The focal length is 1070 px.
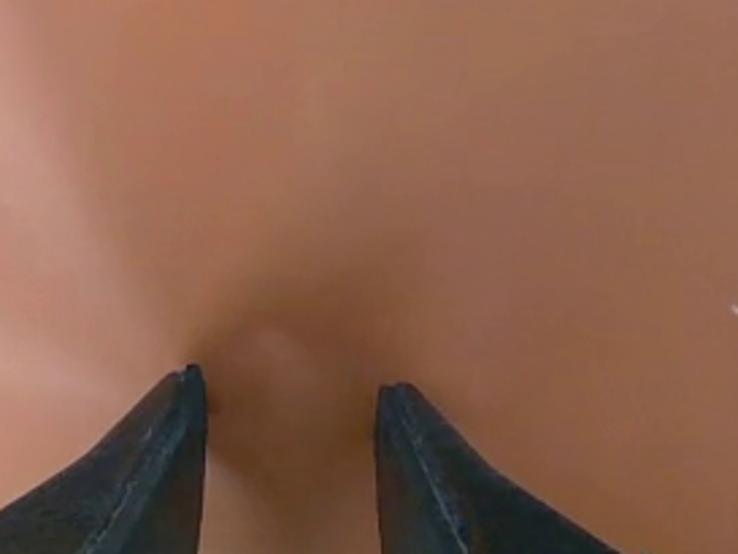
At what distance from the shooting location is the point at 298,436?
158 millimetres

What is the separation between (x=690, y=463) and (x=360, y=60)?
0.248ft

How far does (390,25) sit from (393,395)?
0.168 feet

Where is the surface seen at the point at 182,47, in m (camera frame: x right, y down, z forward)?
(-0.026, -0.033, 0.149)

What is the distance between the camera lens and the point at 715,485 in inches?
6.25

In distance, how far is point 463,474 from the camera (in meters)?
0.11

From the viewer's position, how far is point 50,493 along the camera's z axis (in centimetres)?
9.9

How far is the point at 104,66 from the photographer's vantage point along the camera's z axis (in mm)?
149

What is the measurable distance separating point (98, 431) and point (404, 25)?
0.07 meters

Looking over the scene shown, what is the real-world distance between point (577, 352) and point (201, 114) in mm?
64

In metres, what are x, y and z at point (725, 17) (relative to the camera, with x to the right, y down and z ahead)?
(0.048, -0.035, 0.147)

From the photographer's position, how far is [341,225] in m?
0.15

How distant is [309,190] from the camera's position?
152 mm

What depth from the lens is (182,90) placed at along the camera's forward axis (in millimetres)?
150

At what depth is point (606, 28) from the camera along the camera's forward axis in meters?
0.15

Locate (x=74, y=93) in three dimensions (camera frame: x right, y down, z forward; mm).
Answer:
(-42, -26, 150)

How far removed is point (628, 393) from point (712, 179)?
33 millimetres

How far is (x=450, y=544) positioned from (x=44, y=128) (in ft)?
0.30
